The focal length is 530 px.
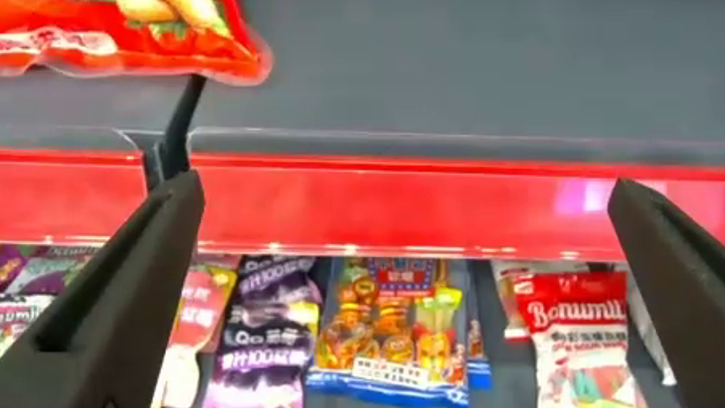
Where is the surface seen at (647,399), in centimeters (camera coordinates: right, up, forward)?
(28.0, -19.3, 51.4)

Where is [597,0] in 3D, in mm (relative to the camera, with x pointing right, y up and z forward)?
(122, 105, 276)

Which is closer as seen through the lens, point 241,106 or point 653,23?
point 241,106

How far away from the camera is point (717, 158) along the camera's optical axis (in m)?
0.197

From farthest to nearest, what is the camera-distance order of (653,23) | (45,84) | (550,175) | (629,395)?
(629,395), (653,23), (45,84), (550,175)

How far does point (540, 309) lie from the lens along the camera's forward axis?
21.60 inches

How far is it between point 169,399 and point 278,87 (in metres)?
0.416

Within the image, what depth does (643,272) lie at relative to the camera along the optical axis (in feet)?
0.366

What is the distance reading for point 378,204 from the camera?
0.204 metres

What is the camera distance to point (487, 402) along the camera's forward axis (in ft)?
1.681

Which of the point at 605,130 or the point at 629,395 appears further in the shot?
the point at 629,395

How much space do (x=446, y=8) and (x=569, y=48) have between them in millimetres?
64

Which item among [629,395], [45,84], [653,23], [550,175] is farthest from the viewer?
[629,395]

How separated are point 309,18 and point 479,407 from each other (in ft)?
1.324

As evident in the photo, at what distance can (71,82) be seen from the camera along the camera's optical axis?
22.6 cm

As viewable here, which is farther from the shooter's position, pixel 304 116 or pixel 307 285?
pixel 307 285

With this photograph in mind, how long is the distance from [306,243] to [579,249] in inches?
4.25

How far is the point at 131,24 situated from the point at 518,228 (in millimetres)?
179

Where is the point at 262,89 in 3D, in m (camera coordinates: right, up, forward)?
(-0.041, 0.047, 0.223)

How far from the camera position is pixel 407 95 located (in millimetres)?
220

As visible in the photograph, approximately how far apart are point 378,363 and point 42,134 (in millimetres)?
376

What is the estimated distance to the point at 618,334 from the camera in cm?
53.2

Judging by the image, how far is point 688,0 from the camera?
0.276 metres
